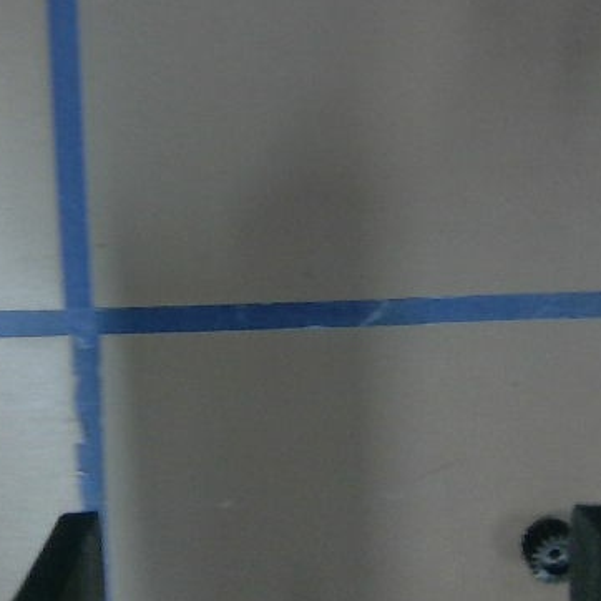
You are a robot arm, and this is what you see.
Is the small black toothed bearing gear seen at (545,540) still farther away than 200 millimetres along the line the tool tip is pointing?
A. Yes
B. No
B
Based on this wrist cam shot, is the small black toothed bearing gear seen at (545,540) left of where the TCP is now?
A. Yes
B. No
B
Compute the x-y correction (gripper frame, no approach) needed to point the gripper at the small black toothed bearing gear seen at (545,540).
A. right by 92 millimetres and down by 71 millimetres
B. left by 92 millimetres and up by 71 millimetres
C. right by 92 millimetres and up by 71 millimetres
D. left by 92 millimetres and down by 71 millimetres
A
